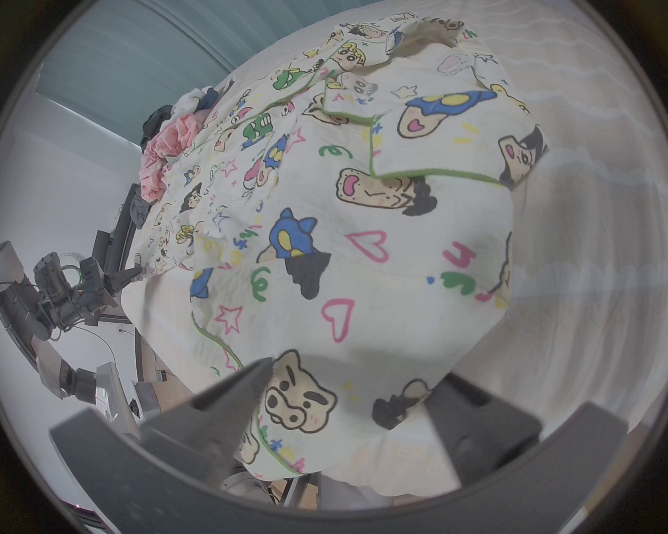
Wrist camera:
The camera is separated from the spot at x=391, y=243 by 3.0 inches.
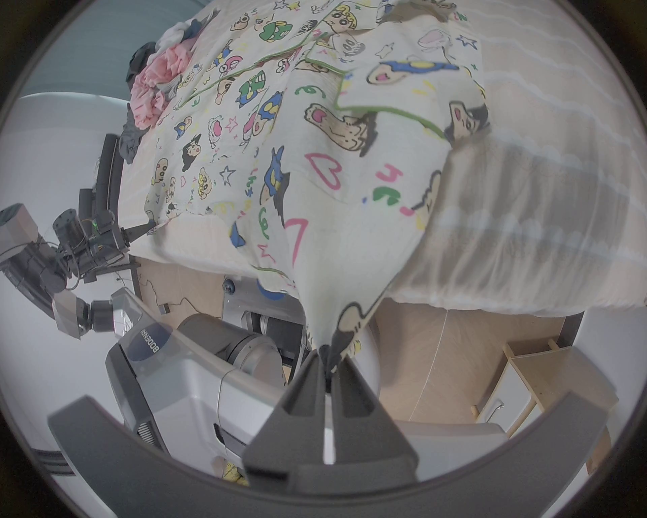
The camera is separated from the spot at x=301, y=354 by 16.5 inches.
